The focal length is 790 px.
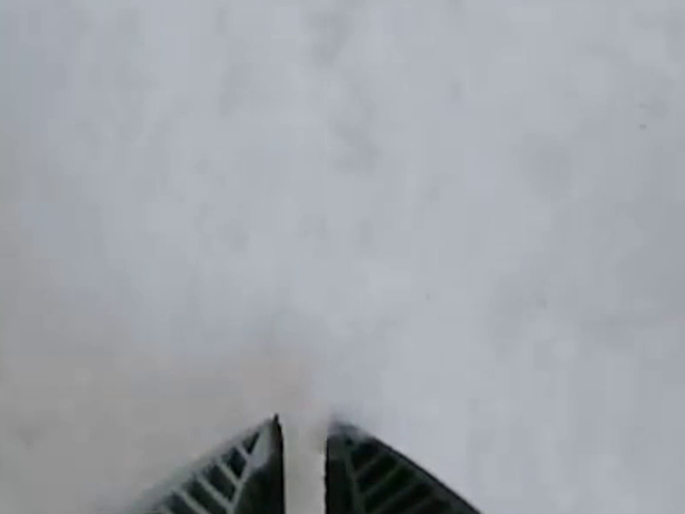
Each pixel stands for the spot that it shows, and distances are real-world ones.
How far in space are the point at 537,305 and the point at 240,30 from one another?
0.08 meters

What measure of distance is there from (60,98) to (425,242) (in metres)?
0.08

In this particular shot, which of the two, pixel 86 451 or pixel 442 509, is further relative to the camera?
pixel 86 451

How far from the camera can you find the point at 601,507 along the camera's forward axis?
0.445ft

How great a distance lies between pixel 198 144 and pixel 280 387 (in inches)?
1.98

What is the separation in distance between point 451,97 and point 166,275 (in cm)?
6.4

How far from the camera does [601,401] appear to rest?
13.9cm

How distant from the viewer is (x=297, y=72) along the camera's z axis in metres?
0.16

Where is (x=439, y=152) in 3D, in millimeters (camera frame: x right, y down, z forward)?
(18, -20, 151)

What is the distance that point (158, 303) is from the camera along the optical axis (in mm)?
150

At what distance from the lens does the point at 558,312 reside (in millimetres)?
143

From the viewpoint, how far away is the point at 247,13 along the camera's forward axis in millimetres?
160

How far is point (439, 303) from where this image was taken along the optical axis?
145 millimetres

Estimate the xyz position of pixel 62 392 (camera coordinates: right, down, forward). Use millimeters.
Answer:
(-53, 26, 148)

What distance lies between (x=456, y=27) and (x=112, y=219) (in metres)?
0.08

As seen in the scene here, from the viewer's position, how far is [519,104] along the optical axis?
151mm

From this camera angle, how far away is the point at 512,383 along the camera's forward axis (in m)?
0.14

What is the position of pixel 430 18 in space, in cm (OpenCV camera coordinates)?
(1.7, -4.6, 15.6)

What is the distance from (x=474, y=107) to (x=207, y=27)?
56mm

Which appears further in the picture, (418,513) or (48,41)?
(48,41)
